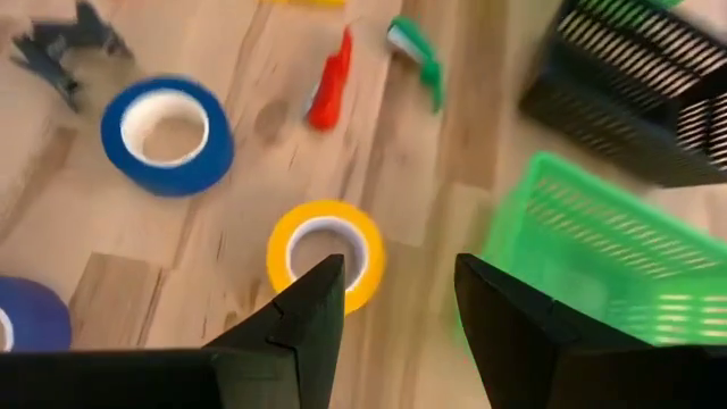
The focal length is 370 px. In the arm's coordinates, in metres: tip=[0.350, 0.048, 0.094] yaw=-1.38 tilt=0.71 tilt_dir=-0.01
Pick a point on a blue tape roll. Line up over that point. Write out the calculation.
Blue tape roll: at (160, 97)
Going straight down, the gripper lands at: (361, 295)
Error right in the image ≈ -0.116 m
Error up in the image ≈ 0.105 m
Image right, in the arm's axes = (cos(yaw), sin(yaw)) = (cos(-1.38), sin(-1.38)) = (0.190, -0.982)
Image up, in the arm's axes = (-sin(yaw), cos(yaw)) = (0.982, 0.190)
Move = error right · image right + error up · image up = -0.116 · (0.190, -0.982) + 0.105 · (0.982, 0.190) = (0.081, 0.134) m
Goal = tip + move = (0.350, 0.048) + (0.081, 0.134) = (0.431, 0.182) m
Length of the move = √(0.081² + 0.134²) = 0.157 m
Lined up already (within 0.02 m)? 0.157 ≥ 0.02, so no
